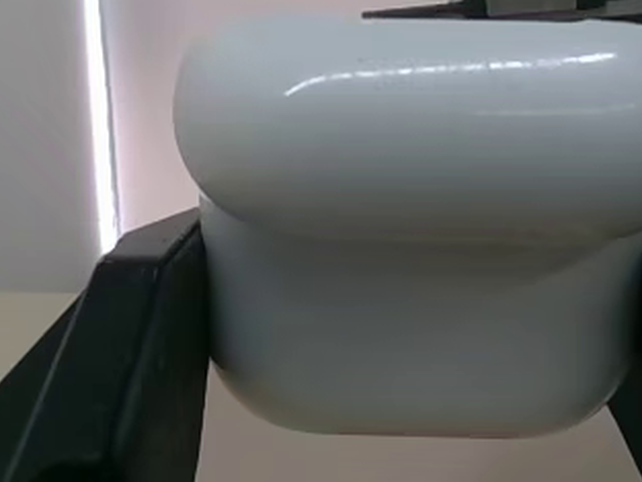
Query: How far does pixel (538, 339) lie from the point of view of this shot?
Result: About 0.087 meters
Query: what depth is pixel (400, 179) at
Result: About 0.074 meters
Query: What's the camera's distance to pixel (310, 46)?
Result: About 0.077 meters
Query: please estimate depth for pixel (150, 314)
Result: About 0.076 meters
Query: distance from pixel (304, 337) to pixel (310, 46)?
Result: About 0.032 meters
Query: Estimate the distance from the camera to pixel (304, 337).
Result: About 0.089 meters
